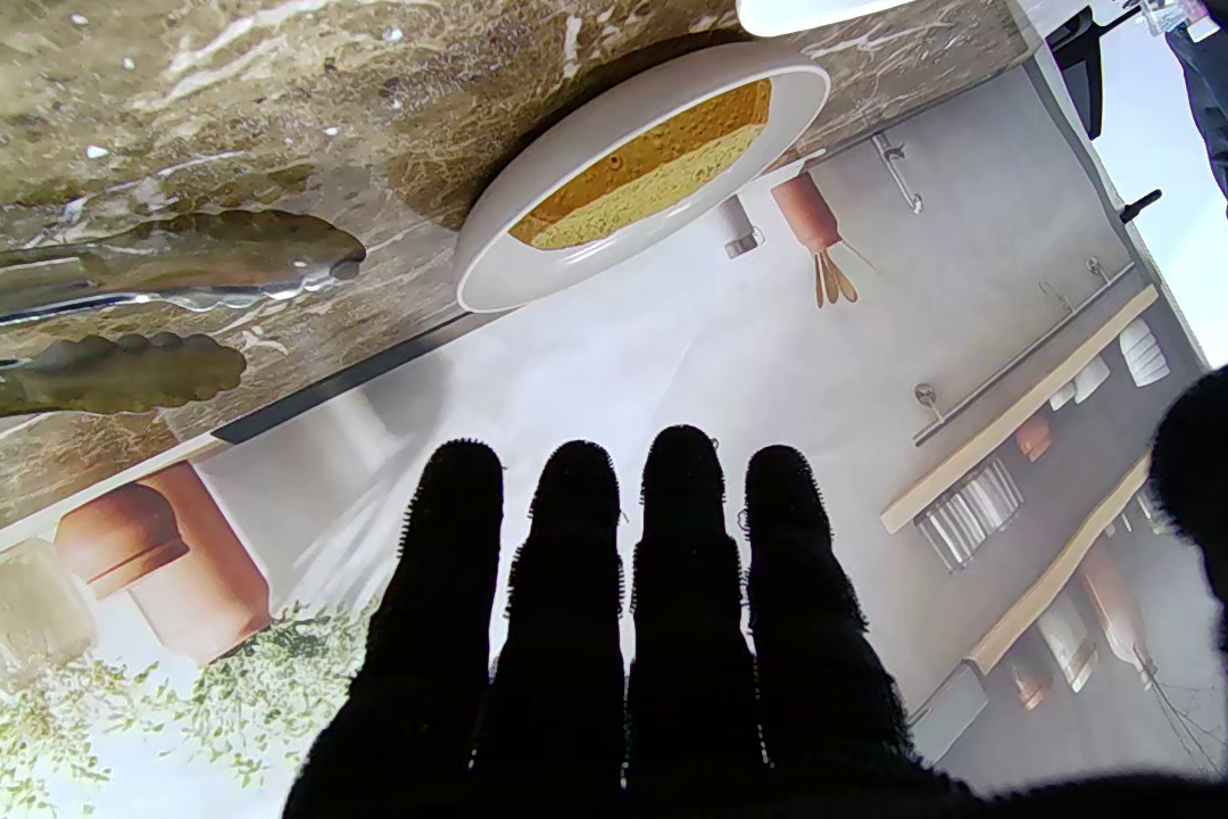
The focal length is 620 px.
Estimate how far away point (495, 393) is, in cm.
64.7
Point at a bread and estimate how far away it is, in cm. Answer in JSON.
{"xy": [656, 168], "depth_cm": 34.1}
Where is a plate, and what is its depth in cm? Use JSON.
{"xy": [627, 104], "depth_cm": 26.8}
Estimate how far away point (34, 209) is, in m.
0.168
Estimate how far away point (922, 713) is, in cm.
76.8
